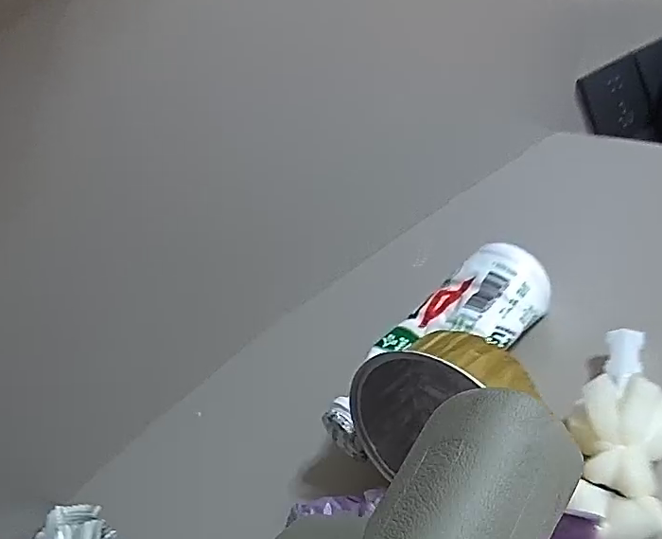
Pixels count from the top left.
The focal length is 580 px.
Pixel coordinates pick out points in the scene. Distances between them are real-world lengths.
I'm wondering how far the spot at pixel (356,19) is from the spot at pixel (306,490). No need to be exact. 349 millimeters.
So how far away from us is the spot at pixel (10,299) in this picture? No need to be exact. 385 millimeters.
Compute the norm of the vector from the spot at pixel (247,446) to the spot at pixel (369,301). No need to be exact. 139 millimeters.
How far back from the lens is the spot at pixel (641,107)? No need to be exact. 541 millimeters.
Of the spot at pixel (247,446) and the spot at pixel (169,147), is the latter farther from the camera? Yes.
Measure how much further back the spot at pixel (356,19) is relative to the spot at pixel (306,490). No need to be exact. 144 millimeters.
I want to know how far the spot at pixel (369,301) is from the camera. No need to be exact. 424 millimeters.
